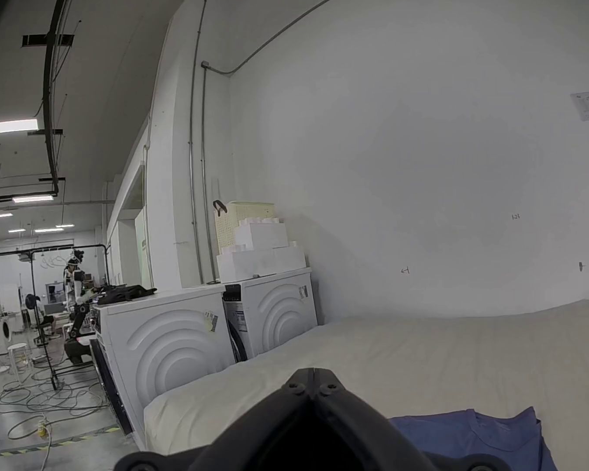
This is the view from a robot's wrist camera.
1. Tell me the distance from the camera to pixel 446,450. I need it in m. Reply in plain English.
Relative to the camera, pixel 446,450 sits at a depth of 0.27 m.
2. Measure the straight-line distance from pixel 180,202 to pixel 512,160. I need it in m. Reply in plain English.
The segment joining pixel 180,202 and pixel 512,160 has a length of 2.26 m.
3. How much distance separates the camera from pixel 139,180 (m)? Reply in plain English.
Measured from the camera, pixel 139,180 is 2.98 m away.
4. How far away does pixel 358,122 sit from the point where this was shot (m)? Reply in plain English.
From the lens, pixel 358,122 is about 1.46 m away.
5. Between pixel 390,52 and pixel 129,230, which is nearer the lens? Reply in plain English.
The nearer to the camera, of pixel 129,230 and pixel 390,52, is pixel 390,52.
6. how far pixel 129,230 from pixel 390,52
I need it in m. Reply in plain English.
Measured in 3D, the distance from pixel 129,230 to pixel 390,52 is 4.86 m.
